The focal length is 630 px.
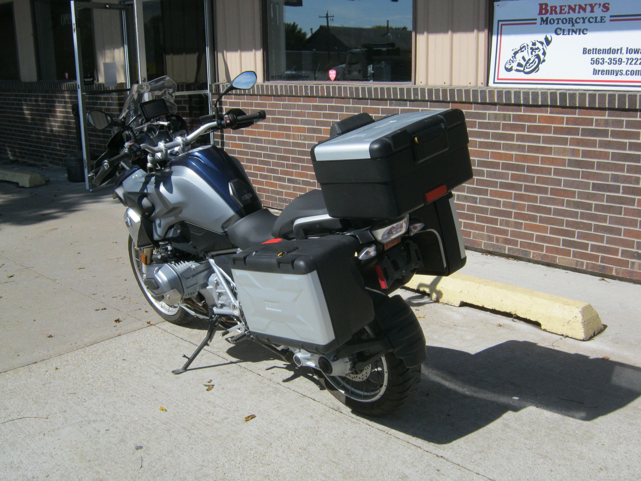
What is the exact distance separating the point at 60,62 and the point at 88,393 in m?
9.26

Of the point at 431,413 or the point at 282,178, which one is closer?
the point at 431,413

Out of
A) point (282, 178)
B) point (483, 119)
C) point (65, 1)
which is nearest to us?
point (483, 119)

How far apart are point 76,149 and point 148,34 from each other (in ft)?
9.28

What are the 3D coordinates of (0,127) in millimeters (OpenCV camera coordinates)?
(-6537, -2313, 12906)

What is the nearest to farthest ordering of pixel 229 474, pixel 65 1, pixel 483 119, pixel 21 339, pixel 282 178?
pixel 229 474 < pixel 21 339 < pixel 483 119 < pixel 282 178 < pixel 65 1

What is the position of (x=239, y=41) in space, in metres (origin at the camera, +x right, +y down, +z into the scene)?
(-0.99, -2.44, 7.76)

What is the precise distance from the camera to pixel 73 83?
1085 cm

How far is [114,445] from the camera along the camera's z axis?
3162 mm

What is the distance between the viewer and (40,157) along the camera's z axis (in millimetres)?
11969

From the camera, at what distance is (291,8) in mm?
7340

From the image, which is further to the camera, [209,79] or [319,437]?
[209,79]

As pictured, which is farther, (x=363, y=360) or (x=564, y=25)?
(x=564, y=25)

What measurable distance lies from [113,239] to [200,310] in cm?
314

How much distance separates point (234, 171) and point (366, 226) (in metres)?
1.19

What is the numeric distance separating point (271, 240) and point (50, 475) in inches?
59.4

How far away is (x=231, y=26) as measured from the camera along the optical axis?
308 inches

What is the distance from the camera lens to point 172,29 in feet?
29.8

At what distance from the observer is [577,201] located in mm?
5098

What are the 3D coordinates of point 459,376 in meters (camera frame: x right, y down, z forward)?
(0.82, 0.80, 3.73)

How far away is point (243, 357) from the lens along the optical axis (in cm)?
411

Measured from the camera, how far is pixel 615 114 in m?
4.79

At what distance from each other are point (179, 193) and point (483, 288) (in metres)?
2.31
